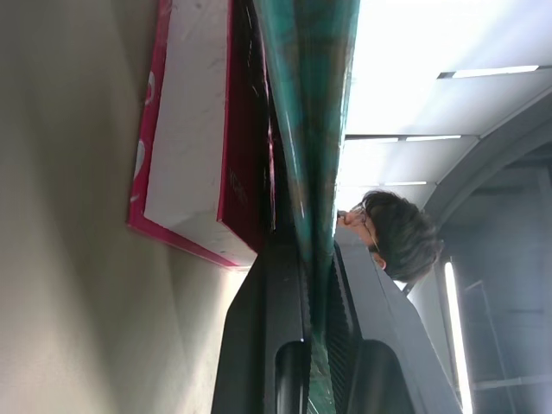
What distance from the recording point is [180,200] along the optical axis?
10.6 cm

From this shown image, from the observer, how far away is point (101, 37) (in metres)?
0.10

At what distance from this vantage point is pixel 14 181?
69 mm

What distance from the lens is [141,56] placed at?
11.2 cm

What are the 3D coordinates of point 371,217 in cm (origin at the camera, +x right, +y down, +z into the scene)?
(25.3, 2.8, 89.6)

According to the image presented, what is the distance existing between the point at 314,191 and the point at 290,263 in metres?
0.02

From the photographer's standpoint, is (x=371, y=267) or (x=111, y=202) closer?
(x=371, y=267)

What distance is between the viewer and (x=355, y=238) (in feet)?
0.25

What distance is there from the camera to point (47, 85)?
0.08m

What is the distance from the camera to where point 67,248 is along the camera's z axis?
83mm

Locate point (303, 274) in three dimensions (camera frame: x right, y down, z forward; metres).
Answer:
(0.006, 0.014, 0.068)

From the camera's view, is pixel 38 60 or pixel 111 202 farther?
pixel 111 202

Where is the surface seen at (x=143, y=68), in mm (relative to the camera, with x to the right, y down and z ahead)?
(-44, -46, 113)

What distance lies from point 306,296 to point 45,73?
0.255ft

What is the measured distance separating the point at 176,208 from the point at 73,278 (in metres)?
0.03

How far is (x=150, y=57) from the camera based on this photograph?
0.384 feet

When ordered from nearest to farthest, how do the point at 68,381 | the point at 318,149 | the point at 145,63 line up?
the point at 318,149
the point at 68,381
the point at 145,63

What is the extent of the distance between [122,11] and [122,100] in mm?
29

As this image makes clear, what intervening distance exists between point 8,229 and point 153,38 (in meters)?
0.08

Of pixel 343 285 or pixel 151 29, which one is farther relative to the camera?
pixel 151 29

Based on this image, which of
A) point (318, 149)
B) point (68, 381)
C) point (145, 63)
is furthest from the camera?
point (145, 63)

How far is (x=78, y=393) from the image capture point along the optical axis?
0.08 meters

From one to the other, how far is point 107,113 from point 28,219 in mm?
39
